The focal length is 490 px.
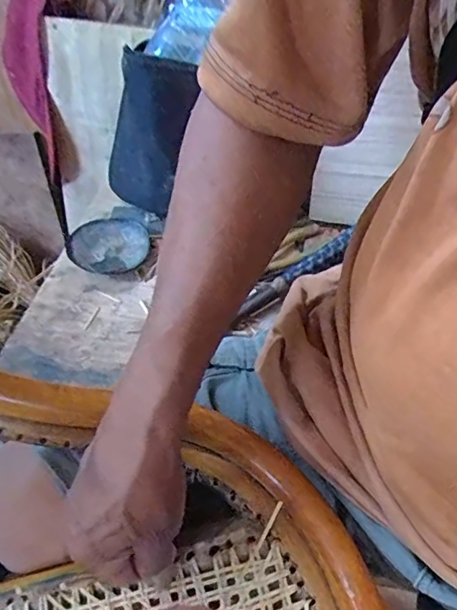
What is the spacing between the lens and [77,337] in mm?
565

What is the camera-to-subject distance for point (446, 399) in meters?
0.222

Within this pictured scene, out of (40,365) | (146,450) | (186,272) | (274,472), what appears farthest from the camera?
(40,365)

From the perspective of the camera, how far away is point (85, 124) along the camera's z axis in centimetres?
77.1

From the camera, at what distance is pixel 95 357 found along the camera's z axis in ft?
1.791

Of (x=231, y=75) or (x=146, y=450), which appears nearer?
(x=146, y=450)

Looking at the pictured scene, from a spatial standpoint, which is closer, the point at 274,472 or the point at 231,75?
the point at 231,75

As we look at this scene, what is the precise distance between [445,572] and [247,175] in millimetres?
251

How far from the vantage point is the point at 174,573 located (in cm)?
29.7

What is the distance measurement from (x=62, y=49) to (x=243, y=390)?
0.605 m

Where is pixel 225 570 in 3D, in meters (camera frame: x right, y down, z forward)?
(-0.002, 0.168, 0.289)

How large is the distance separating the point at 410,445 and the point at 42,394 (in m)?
0.225

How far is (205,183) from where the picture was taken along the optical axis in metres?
0.280

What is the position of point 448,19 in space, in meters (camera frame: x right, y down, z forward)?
(0.095, -0.121, 0.225)

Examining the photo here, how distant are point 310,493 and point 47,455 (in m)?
0.178

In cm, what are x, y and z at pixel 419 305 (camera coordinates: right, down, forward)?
(9.4, 0.1, 23.5)

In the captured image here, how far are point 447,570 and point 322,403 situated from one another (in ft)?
0.419

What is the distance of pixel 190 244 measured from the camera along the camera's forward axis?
0.274 m

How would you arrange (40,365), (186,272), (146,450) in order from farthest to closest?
(40,365)
(186,272)
(146,450)

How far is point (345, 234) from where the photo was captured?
608mm

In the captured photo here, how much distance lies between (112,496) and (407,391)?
0.529ft

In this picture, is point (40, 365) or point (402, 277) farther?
point (40, 365)

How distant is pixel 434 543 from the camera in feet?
0.839
